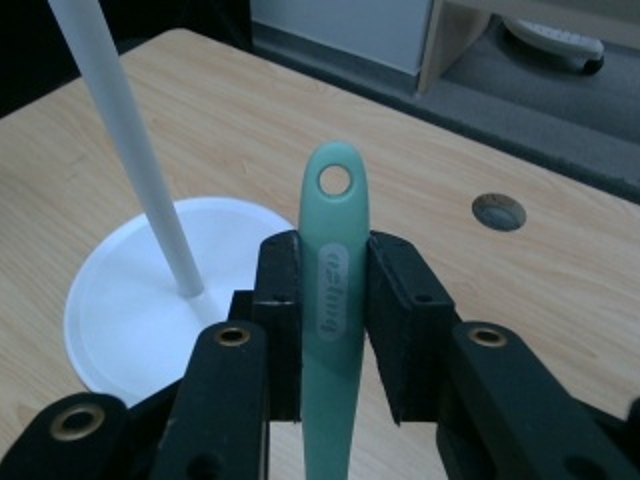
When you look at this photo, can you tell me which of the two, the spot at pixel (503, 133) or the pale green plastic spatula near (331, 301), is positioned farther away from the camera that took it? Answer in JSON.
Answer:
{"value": "spot at pixel (503, 133)"}
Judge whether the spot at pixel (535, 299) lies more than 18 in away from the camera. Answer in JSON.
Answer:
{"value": false}
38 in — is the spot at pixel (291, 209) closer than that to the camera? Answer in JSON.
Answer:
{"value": true}
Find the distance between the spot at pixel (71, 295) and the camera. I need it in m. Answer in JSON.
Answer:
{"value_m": 0.345}
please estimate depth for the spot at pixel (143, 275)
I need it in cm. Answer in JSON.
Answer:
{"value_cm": 36.0}
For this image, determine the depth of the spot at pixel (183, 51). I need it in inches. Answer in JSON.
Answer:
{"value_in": 24.3}
